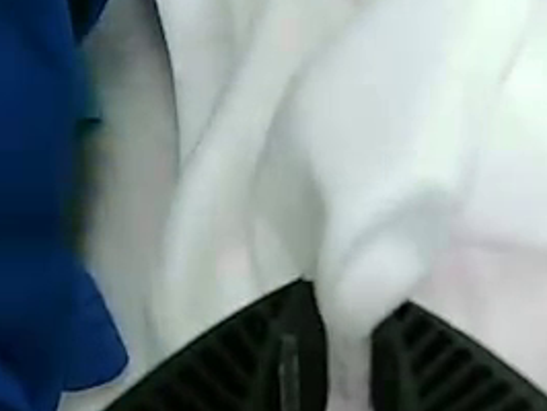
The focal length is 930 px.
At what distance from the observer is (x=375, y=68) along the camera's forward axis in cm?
14.8

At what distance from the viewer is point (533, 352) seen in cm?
18.1

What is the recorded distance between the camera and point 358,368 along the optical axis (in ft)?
0.47

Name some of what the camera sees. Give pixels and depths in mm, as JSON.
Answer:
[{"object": "white shirt", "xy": [385, 161], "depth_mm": 143}]

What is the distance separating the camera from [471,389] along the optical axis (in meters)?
0.11

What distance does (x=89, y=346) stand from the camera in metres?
0.22

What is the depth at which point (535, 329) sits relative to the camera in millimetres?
180

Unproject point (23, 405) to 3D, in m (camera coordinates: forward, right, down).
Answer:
(0.208, -0.053, 0.043)

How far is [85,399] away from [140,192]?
0.06 metres

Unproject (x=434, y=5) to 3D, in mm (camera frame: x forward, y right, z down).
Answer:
(146, 26, -32)

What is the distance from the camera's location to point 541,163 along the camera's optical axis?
0.523 ft

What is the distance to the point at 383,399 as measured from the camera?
0.12m

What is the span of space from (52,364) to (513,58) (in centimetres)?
12.2
